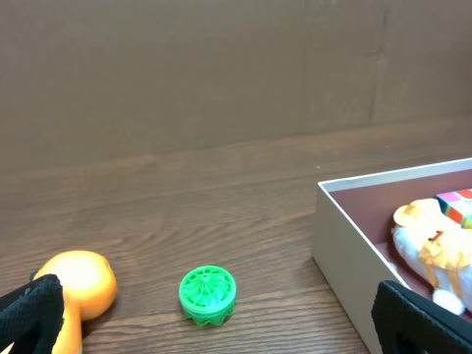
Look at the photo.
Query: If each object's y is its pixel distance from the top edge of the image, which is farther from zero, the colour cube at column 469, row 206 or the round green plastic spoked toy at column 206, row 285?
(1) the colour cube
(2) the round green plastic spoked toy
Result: 2
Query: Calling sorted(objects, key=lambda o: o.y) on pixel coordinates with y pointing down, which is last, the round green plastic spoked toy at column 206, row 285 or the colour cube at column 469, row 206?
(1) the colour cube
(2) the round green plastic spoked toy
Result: 2
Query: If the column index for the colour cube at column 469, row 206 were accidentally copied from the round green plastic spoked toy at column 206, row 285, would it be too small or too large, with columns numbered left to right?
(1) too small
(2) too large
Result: 1
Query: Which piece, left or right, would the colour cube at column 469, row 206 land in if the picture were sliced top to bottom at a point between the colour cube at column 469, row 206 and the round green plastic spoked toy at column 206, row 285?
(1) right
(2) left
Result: 1
